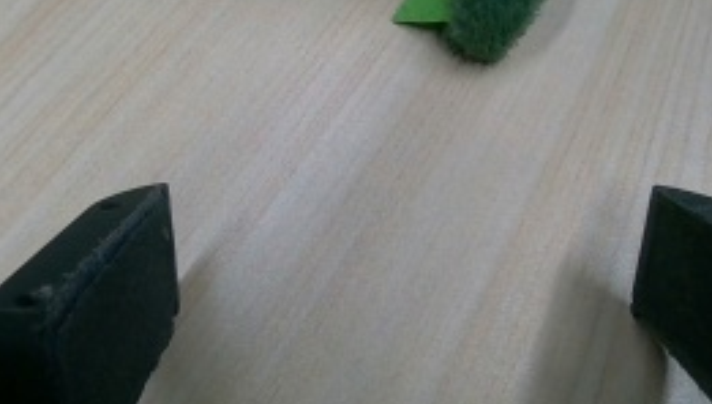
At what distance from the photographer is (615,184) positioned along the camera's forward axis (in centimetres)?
11.5

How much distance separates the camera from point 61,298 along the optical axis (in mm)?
60

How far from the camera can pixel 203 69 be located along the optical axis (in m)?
0.13

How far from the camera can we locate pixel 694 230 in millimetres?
78

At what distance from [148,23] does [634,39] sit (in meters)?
0.11

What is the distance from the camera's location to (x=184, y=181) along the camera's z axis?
0.377ft

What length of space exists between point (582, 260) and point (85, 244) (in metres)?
0.08

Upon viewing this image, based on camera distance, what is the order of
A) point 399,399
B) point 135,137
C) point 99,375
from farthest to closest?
point 135,137 → point 399,399 → point 99,375

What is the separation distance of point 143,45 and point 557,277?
0.325ft

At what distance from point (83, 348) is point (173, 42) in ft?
0.28

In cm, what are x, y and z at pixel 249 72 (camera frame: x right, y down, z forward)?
(-2.3, -2.8, 12.7)

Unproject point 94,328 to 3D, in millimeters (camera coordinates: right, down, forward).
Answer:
(-29, 14, 65)

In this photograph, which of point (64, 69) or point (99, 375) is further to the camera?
point (64, 69)

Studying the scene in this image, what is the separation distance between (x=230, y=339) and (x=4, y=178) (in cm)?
5.7

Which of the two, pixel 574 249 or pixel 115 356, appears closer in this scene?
pixel 115 356

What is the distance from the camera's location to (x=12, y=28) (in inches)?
5.19

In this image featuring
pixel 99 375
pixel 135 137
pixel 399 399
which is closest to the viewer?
pixel 99 375

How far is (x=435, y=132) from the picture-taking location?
0.394 feet

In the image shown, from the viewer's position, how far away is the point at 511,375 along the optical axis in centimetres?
9.9

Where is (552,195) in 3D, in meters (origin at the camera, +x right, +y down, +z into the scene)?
(0.038, -0.001, 0.114)

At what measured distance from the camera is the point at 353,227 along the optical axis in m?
0.11
